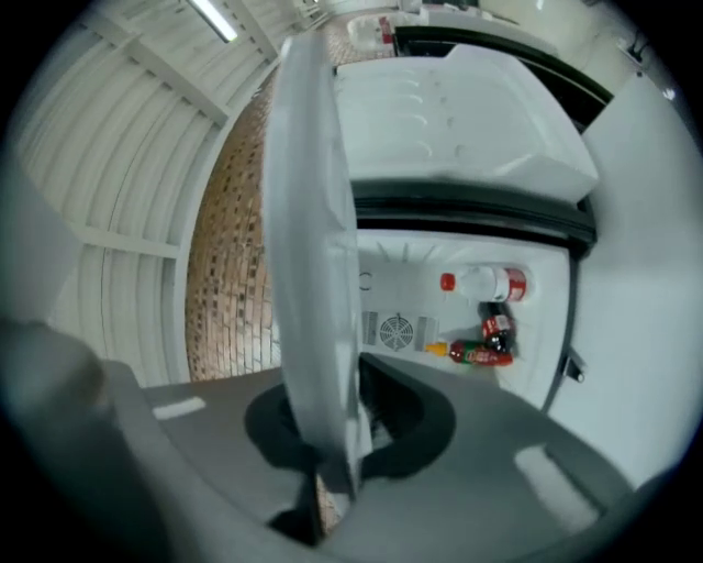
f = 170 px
pixel 393,343 or pixel 238,175 farther away = pixel 238,175
pixel 218,258 or pixel 501,263 farther away = pixel 218,258
pixel 398,265 or pixel 265,348 farther away = pixel 265,348
sensor-to-pixel 460,338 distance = 13.7 inches
pixel 218,258 → pixel 238,175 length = 20.5 inches
line length pixel 265,348 to pixel 398,265 = 25.8 inches
